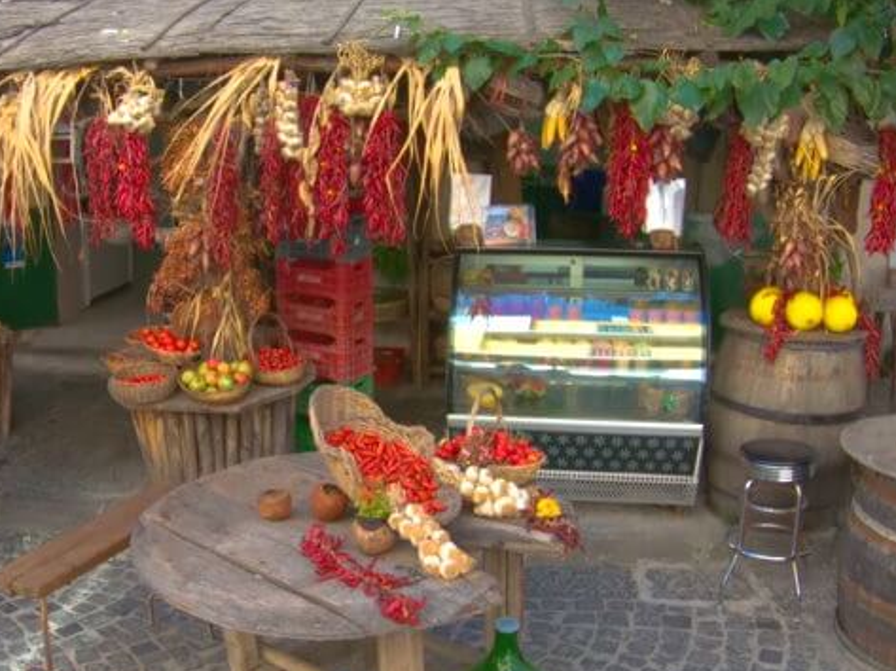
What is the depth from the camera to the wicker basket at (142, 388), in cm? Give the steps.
Edges: (108, 390), (176, 378)
Real size parallel to the image plane ≈ 39.8 cm
Size in pixels = √((176 - 108)² + (390 - 378)²) = 69 px
Focal length ≈ 1000 px
Distance = focal length · real size / size in pixels = 1000 · 39.8 / 69 = 576.8 cm
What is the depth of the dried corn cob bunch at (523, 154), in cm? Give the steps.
Edges: (522, 126), (522, 177)
Real size parallel to the image plane ≈ 24.4 cm
Size in pixels = 177 - 126 = 51 px
Distance = focal length · real size / size in pixels = 1000 · 24.4 / 51 = 478.4 cm
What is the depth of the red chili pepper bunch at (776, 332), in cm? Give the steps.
Edges: (789, 297), (764, 355)
Real size parallel to the image plane ≈ 33.3 cm
Size in pixels = √((789 - 764)² + (355 - 297)²) = 63 px
Distance = focal length · real size / size in pixels = 1000 · 33.3 / 63 = 528.6 cm
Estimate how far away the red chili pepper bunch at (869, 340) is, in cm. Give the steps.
Edges: (867, 311), (876, 376)
Real size parallel to the image plane ≈ 36.7 cm
Size in pixels = √((876 - 867)² + (376 - 311)²) = 66 px
Distance = focal length · real size / size in pixels = 1000 · 36.7 / 66 = 556.1 cm
